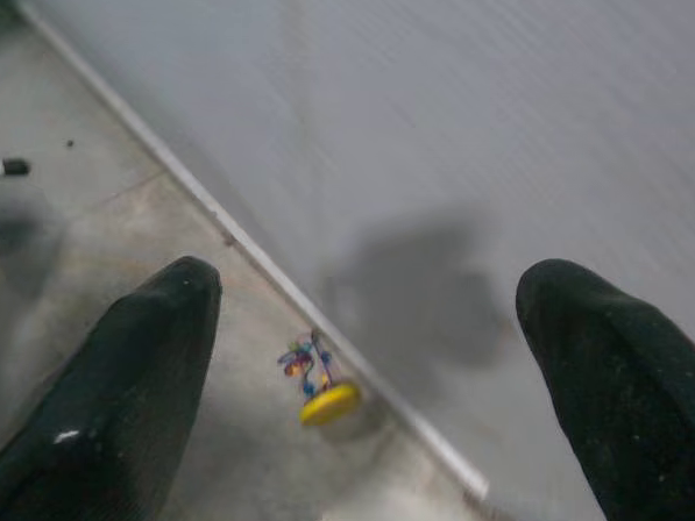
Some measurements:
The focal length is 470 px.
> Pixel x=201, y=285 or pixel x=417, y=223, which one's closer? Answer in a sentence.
Pixel x=201, y=285 is nearer the lens.
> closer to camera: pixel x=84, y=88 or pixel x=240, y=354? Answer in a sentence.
It's pixel x=240, y=354.
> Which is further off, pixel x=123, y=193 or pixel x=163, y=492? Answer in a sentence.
Pixel x=123, y=193 is further away.
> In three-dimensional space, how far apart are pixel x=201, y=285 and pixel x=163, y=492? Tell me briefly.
About 35 millimeters apart.
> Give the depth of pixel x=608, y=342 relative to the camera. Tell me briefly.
Depth: 71 millimeters.
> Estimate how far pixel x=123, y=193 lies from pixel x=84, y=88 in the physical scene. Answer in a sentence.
They're about 220 millimeters apart.
